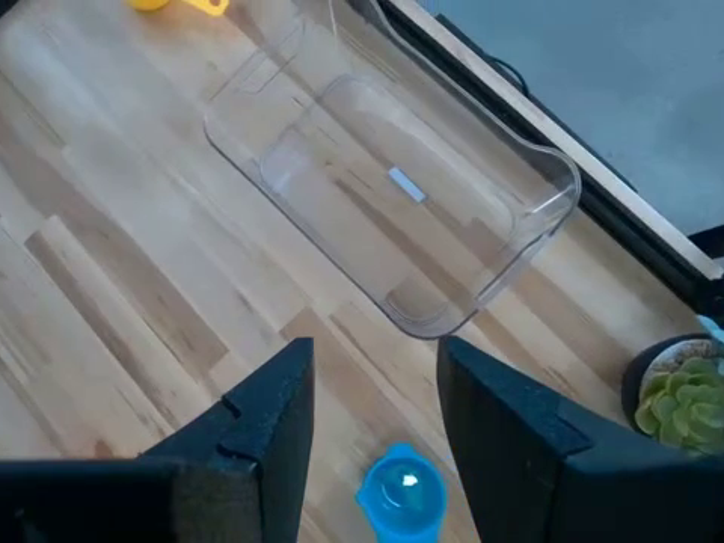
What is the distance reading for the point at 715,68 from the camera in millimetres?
1310

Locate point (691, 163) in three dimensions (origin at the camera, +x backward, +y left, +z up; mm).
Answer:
(-1279, -834, 273)

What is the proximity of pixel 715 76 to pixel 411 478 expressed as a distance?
56.24 inches

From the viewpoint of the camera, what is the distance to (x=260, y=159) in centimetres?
47.3

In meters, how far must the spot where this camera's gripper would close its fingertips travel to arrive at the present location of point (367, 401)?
0.340

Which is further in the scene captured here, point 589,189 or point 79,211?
point 79,211

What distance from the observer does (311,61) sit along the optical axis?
485 millimetres

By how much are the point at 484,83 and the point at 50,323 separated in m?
0.476

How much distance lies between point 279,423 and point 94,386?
464 mm

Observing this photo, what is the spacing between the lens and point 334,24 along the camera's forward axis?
1.603 feet

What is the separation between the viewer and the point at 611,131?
130.3cm

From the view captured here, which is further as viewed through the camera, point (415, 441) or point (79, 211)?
point (79, 211)

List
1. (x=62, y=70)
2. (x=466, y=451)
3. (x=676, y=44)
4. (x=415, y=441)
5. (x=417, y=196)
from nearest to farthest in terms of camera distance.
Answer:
(x=466, y=451)
(x=415, y=441)
(x=417, y=196)
(x=62, y=70)
(x=676, y=44)

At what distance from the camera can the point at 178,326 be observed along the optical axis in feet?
1.492

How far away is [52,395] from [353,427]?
11.52 inches

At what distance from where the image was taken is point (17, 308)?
18.36 inches

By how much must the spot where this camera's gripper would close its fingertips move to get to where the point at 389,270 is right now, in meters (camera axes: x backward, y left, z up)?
(-0.341, -0.021, 0.019)

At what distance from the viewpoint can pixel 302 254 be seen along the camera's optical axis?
1.502 ft

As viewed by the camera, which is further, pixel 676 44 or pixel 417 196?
pixel 676 44

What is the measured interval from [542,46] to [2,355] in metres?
1.411

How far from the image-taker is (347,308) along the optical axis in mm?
448

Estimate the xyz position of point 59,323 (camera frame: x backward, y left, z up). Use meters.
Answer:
(-0.462, 0.297, -0.051)

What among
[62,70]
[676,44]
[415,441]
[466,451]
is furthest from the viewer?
[676,44]

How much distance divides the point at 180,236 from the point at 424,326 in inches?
9.80

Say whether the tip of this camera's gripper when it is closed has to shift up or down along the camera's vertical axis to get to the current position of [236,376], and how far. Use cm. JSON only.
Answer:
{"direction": "down", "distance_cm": 7.8}

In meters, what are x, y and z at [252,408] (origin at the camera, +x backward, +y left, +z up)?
(-0.071, 0.016, -0.020)

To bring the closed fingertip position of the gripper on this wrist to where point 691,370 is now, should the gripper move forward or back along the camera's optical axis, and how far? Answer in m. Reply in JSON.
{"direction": "forward", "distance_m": 0.246}
